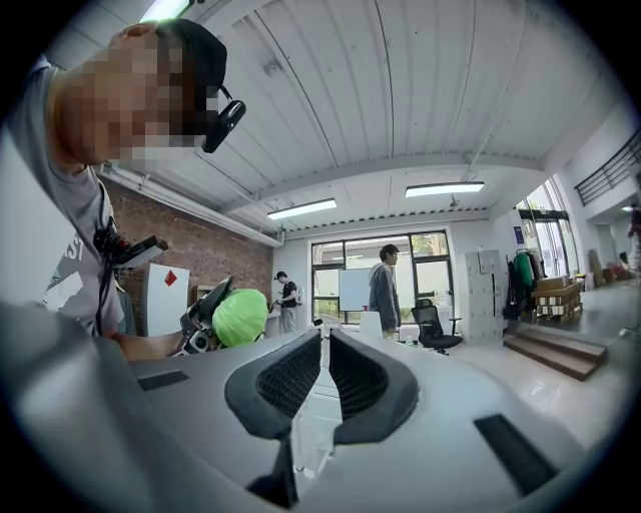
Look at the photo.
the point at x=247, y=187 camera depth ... 7.2 feet
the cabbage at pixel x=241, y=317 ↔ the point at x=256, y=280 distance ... 12.3 feet
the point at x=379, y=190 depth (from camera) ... 7.7 feet
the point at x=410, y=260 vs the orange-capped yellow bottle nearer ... not in this picture
